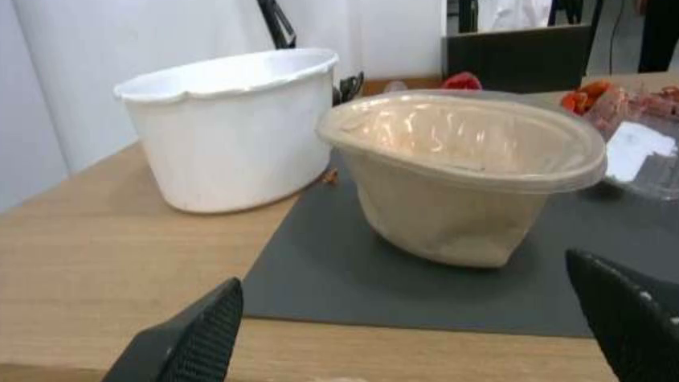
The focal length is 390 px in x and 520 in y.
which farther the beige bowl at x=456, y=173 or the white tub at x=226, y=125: the white tub
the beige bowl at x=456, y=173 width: 0.14 metres
